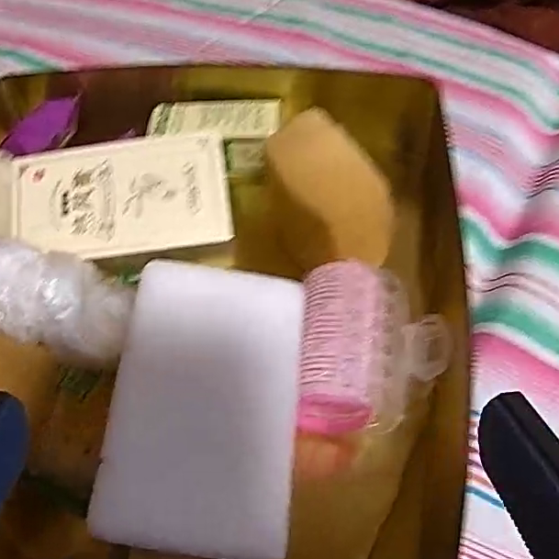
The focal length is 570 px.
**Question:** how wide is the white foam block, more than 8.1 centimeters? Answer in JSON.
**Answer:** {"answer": false}

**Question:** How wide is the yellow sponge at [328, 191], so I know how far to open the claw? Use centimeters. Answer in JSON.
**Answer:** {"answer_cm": 5.0}

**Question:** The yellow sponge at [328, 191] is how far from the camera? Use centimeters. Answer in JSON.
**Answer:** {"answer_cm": 23.0}

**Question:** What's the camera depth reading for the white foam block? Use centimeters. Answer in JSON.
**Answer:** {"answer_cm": 16.3}

